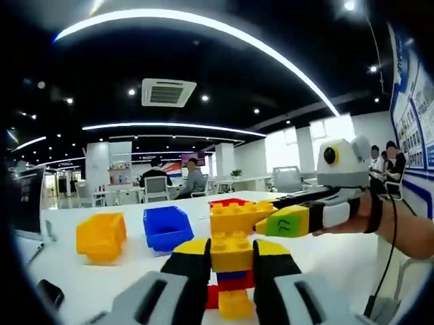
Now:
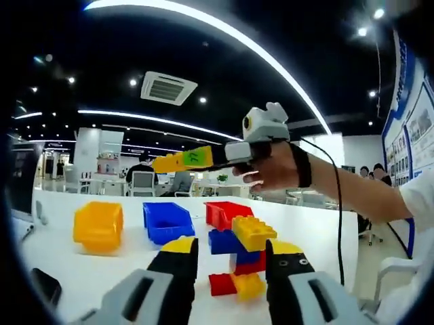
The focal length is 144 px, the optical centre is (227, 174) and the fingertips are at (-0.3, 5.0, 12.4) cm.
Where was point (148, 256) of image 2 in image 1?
[148, 263]
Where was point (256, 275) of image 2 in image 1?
[244, 292]
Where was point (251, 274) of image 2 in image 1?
[237, 291]
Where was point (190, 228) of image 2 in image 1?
[189, 231]
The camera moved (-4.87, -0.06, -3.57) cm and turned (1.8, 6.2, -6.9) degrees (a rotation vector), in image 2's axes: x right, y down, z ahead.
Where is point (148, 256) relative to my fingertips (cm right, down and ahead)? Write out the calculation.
Match in image 1: (148, 263)
Lens distortion: too large to triangulate
Estimated depth ~ 22.7 cm
Right of the camera ~ -16.3 cm
Down from the camera ~ 16.8 cm
Offset = (right, down, depth) - fingertips = (-16.3, 16.8, 22.7) - (-0.3, 5.0, 12.4) = (-16.0, 11.8, 10.3) cm
Would closing now pinch that exact spot? no
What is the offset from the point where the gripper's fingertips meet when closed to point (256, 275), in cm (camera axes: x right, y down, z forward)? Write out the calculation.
Match in image 1: (244, 292)
Lens distortion: too large to triangulate
Estimated depth ~ 15.5 cm
Right of the camera ~ 4.0 cm
Down from the camera ~ 13.5 cm
Offset = (right, down, depth) - fingertips = (4.0, 13.5, 15.5) - (-0.3, 5.0, 12.4) = (4.3, 8.5, 3.1) cm
Would closing now pinch that exact spot? no
